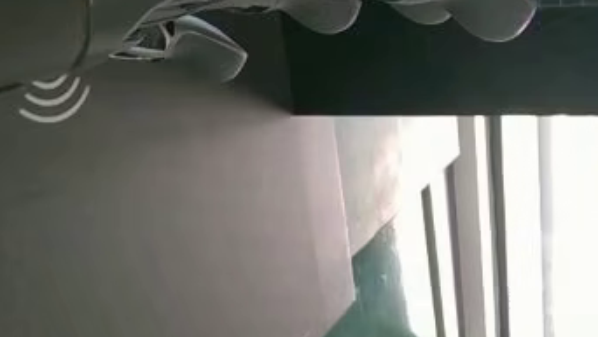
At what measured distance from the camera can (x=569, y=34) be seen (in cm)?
34.8

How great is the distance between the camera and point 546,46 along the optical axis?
13.96 inches

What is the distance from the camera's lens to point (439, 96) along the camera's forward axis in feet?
1.280

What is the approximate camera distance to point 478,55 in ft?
1.223

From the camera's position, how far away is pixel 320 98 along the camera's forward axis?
427 millimetres
